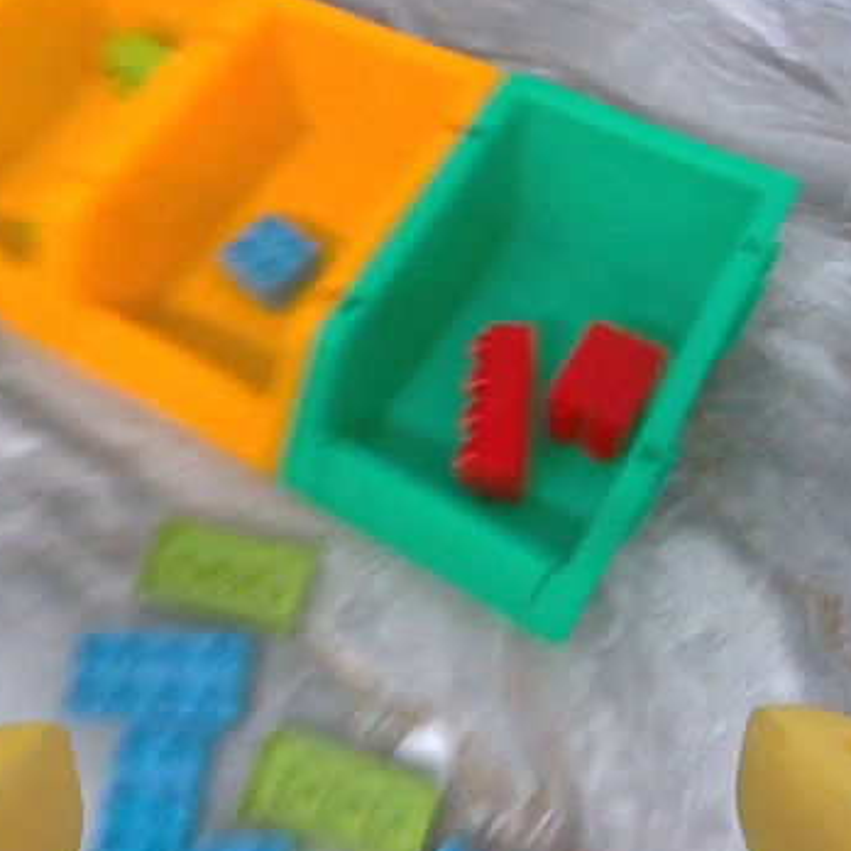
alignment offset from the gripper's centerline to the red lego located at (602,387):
7.7cm right, then 7.7cm down
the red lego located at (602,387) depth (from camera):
36.0cm
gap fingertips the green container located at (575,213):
34.1cm
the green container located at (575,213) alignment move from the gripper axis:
7.6cm right, then 3.0cm down
